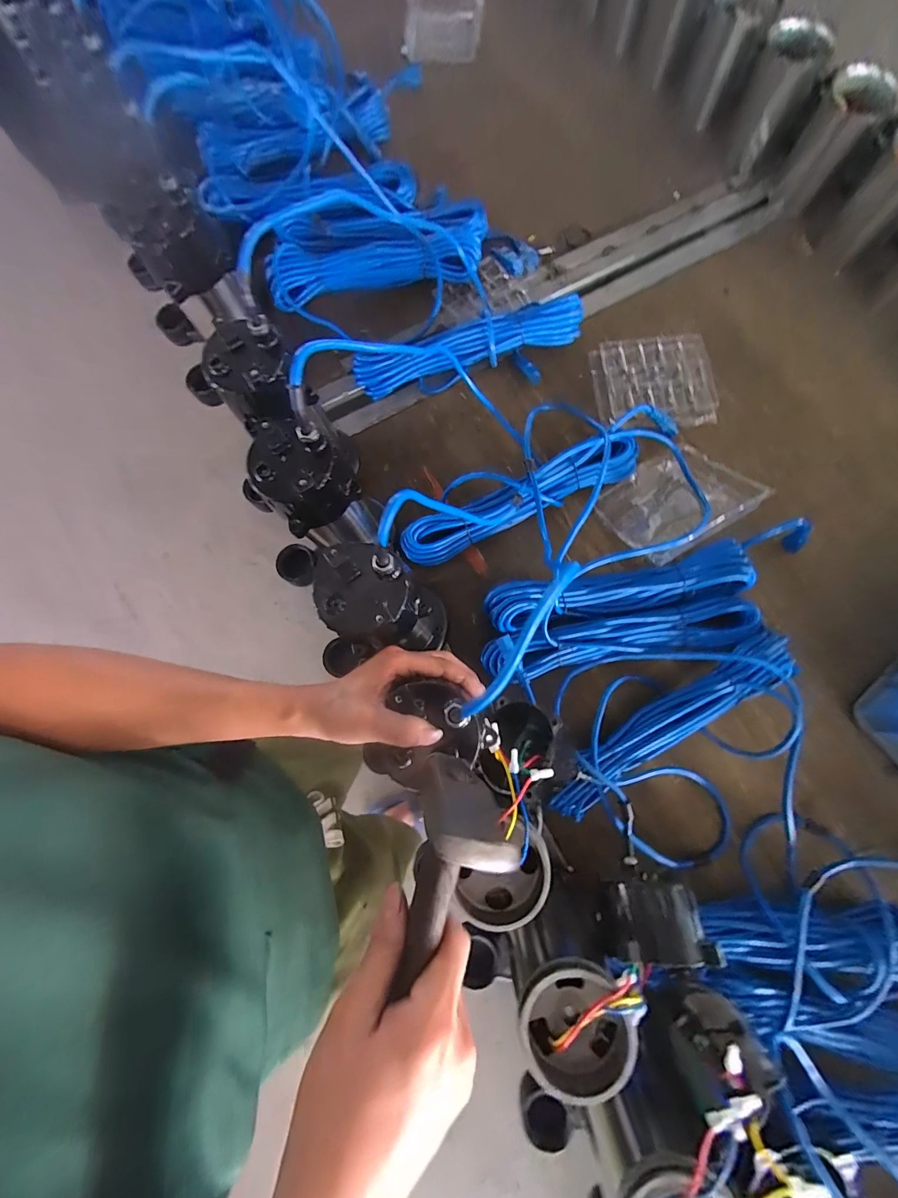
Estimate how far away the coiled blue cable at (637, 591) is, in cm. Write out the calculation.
Opposite edges: (486, 615), (751, 562)
Physical size: about 35.2 cm
Size in pixels = sqrt((751 - 486)^2 + (615 - 562)^2) = 270 px
Focal length: about 420 px
Depth = focal length * physical size / size in pixels = 420 * 35.2 / 270 = 54.8 cm
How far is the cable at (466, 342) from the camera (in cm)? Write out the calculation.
Opposite edges: (356, 383), (583, 315)
Physical size: about 36.3 cm
Size in pixels = sqrt((583 - 356)^2 + (383 - 315)^2) = 237 px
Depth = focal length * physical size / size in pixels = 420 * 36.3 / 237 = 64.3 cm
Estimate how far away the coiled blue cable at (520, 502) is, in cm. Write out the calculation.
Opposite edges: (403, 553), (638, 444)
Physical size: about 35.4 cm
Size in pixels = sqrt((638 - 403)^2 + (553 - 444)^2) = 259 px
Depth = focal length * physical size / size in pixels = 420 * 35.4 / 259 = 57.4 cm
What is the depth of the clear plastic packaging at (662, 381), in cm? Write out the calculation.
Opposite edges: (591, 381), (715, 381)
Physical size: about 18.7 cm
Size in pixels = 715 - 591 = 124 px
Depth = focal length * physical size / size in pixels = 420 * 18.7 / 124 = 63.3 cm
